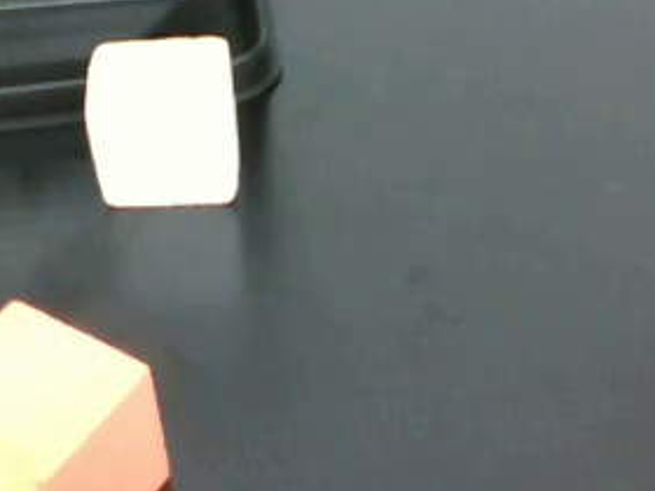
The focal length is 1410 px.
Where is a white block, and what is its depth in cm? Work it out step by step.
Pixel: (162, 111)
Opposite edges: (157, 41), (165, 207)
Size in the image = √((165 - 157)² + (207 - 41)²) = 166 px
Physical size ≈ 4.3 cm
Depth = focal length · physical size / size in the image = 1410 · 4.3 / 166 = 36.5 cm
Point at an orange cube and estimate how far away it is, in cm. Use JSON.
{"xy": [31, 438], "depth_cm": 27.0}
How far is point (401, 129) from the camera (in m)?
0.384
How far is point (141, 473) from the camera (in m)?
0.292
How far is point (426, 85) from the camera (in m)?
0.398
